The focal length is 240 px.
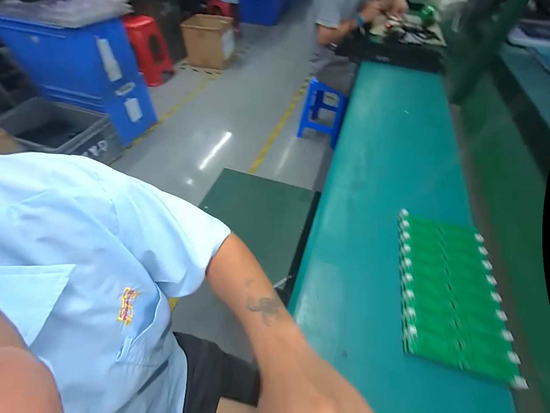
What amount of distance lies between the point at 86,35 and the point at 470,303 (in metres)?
1.909

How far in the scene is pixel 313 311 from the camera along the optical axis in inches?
16.12

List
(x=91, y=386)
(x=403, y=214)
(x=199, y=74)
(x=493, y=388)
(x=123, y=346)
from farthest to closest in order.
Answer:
1. (x=199, y=74)
2. (x=403, y=214)
3. (x=493, y=388)
4. (x=123, y=346)
5. (x=91, y=386)

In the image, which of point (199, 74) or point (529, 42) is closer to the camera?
point (529, 42)

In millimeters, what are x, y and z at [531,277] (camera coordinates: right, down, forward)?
(576, 160, 548)

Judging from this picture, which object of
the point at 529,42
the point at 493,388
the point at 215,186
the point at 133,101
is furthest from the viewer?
the point at 133,101

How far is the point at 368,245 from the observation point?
45.8cm

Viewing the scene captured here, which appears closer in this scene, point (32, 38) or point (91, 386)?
point (91, 386)

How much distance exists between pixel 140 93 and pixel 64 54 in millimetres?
398

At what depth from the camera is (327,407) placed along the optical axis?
185mm

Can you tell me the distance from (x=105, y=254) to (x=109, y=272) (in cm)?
2.1

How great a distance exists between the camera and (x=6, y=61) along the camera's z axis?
178.5 centimetres

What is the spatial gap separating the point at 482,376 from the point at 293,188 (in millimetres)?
684

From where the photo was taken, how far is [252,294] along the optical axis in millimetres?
302

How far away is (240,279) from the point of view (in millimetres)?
320

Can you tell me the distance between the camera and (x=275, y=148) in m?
1.906

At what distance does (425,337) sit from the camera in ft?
1.114

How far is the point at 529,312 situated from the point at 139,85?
205.5 cm

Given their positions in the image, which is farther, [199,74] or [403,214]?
[199,74]

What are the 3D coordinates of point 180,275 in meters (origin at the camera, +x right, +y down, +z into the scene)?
(-0.121, 0.088, 0.313)

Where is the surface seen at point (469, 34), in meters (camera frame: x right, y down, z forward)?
(0.832, -0.736, 1.041)

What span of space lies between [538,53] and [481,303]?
59.83 inches

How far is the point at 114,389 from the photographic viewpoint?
0.853 ft
